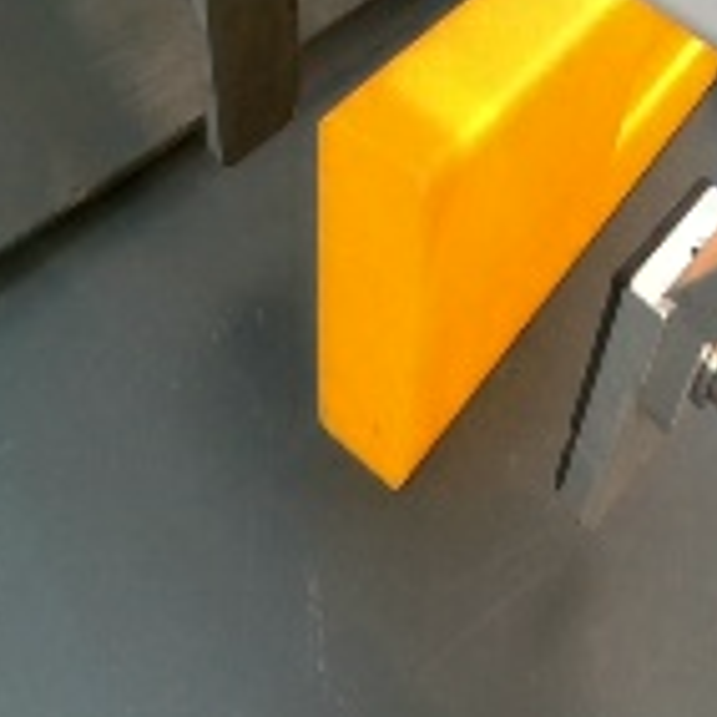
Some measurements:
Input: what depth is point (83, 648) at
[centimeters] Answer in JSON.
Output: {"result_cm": 12.9}
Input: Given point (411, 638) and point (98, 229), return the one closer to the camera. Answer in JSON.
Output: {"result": "point (411, 638)"}
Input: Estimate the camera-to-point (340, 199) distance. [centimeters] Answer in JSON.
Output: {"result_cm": 12.4}
